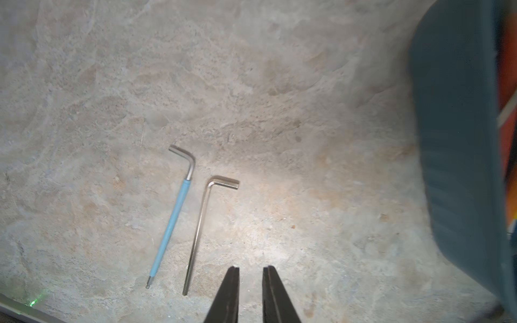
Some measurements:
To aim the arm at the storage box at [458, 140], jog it 136 millimeters right and 50 millimeters up.
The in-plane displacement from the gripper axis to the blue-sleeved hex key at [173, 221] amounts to 82 millimeters left and 40 millimeters down.
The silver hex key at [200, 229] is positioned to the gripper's left.
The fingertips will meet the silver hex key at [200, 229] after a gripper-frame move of 54 millimeters left, 47 millimeters down and 76 millimeters forward.
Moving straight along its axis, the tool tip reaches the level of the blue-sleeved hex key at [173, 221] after 79 millimeters.
